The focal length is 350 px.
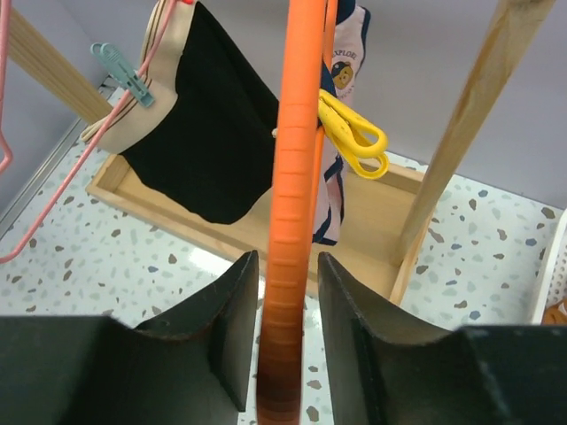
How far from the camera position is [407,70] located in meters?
0.44

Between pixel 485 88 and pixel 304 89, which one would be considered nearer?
pixel 304 89

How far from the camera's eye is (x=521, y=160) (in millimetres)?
490

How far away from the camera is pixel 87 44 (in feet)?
2.54

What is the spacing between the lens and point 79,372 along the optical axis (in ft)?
0.10

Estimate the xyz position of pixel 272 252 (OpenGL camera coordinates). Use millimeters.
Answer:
(-6, -11, -112)

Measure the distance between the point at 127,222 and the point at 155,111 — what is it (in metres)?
0.40

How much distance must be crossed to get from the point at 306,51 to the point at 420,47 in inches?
13.80

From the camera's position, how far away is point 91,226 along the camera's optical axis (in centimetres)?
65.7

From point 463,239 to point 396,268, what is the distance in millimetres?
118

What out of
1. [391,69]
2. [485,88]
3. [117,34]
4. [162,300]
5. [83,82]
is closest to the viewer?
[485,88]

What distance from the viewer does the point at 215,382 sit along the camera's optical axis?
0.06 metres

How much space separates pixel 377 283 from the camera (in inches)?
21.03

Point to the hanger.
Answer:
(297, 134)

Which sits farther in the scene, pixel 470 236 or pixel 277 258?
pixel 470 236

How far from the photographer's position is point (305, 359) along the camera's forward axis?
0.52m

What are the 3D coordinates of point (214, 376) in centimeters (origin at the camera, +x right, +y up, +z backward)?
(-1.4, -2.8, -6.2)

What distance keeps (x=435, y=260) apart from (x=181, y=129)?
417 mm
